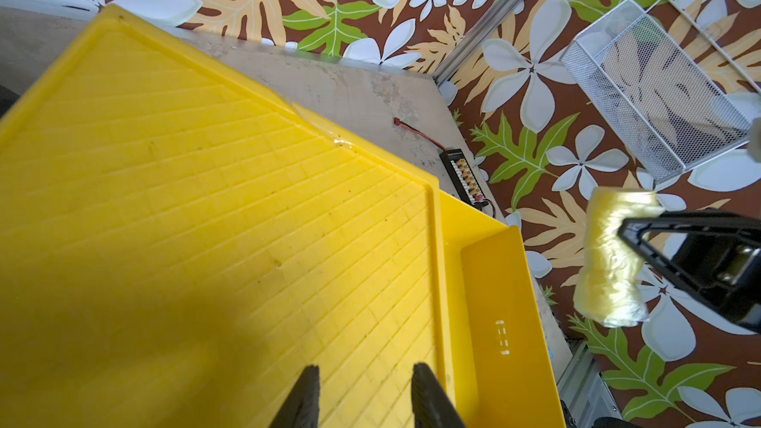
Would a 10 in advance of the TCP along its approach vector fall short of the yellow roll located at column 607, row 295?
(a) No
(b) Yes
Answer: (a)
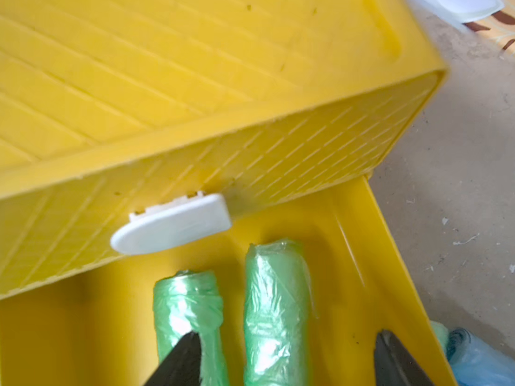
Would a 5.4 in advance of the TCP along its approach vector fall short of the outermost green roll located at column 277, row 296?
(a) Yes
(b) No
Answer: (b)
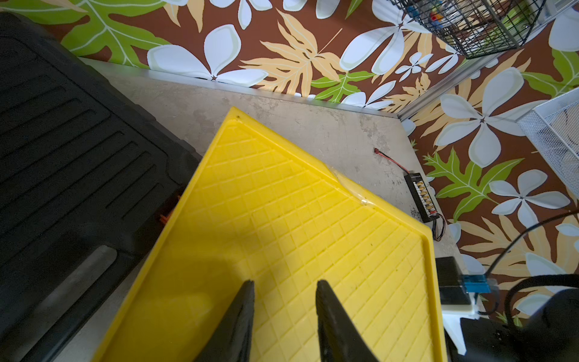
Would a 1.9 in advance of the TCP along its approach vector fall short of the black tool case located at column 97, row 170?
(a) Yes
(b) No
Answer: (a)
